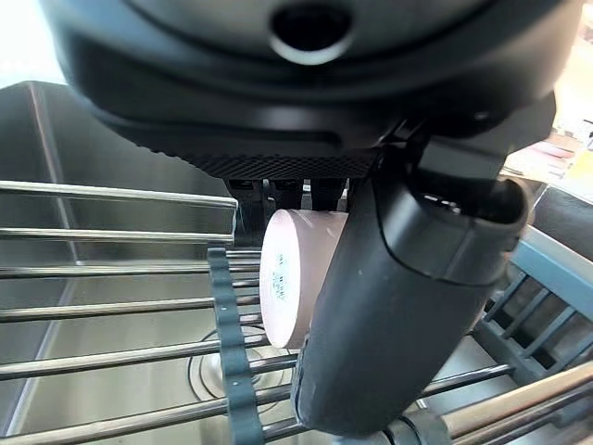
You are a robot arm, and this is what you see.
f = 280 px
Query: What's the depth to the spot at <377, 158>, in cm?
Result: Approx. 6.7 centimeters.
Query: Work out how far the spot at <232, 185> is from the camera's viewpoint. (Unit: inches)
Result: Approx. 5.0 inches.
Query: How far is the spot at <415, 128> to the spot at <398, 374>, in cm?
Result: Approx. 6.1 centimeters.
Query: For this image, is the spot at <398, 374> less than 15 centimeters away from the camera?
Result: Yes.
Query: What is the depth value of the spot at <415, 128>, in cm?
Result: Approx. 5.7 centimeters.
